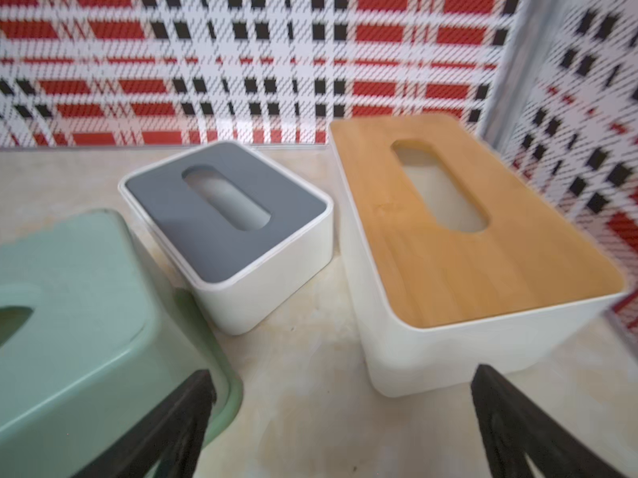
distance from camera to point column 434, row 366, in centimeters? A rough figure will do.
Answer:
15 centimeters.
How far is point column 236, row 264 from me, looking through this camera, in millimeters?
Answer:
Its depth is about 193 millimeters.
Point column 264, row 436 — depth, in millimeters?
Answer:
173 millimeters.
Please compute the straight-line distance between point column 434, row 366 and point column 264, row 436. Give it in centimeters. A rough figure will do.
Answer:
Straight line: 11 centimeters.
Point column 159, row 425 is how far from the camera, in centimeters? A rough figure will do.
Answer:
The camera is 8 centimeters from point column 159, row 425.
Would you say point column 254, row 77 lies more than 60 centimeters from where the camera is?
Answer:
nope
